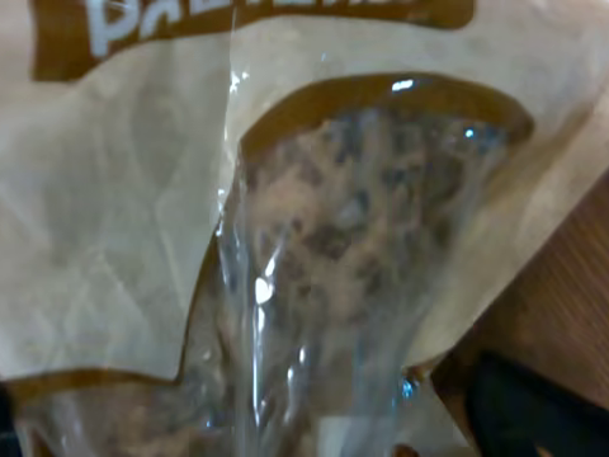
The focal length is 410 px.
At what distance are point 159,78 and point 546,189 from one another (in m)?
0.107

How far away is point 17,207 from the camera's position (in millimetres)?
98

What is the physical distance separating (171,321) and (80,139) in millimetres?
53

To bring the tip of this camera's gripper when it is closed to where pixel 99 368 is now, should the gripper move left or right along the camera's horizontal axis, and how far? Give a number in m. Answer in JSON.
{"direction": "left", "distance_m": 0.039}

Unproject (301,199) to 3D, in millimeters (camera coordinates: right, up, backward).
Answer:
(-1, 7, -101)

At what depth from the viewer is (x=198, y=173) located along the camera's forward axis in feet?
0.339

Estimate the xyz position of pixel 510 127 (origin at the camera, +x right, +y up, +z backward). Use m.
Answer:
(0.054, 0.027, -0.114)

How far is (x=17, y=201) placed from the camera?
0.098 metres

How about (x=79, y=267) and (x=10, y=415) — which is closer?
(x=10, y=415)

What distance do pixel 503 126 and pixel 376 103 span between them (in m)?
0.035

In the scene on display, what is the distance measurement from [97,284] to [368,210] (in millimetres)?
70

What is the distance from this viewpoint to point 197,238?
0.100 m

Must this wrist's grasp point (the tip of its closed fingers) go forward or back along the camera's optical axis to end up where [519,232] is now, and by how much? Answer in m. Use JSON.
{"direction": "forward", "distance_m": 0.018}

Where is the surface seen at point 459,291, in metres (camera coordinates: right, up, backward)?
(0.039, -0.016, -0.108)

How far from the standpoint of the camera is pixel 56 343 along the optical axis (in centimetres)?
9.4

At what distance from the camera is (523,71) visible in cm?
11.6

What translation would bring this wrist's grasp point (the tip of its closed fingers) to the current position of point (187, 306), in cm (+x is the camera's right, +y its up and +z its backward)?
(-1.9, 1.5, -0.2)

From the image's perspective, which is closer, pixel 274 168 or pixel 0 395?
pixel 0 395

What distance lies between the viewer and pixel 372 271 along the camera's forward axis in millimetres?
102

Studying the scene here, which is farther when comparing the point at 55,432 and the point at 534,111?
the point at 534,111

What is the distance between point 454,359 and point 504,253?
3.1 centimetres

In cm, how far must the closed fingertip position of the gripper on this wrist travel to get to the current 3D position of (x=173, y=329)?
2.5

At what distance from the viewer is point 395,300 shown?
0.103 meters

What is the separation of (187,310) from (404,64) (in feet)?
0.281

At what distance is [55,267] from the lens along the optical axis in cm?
9.9
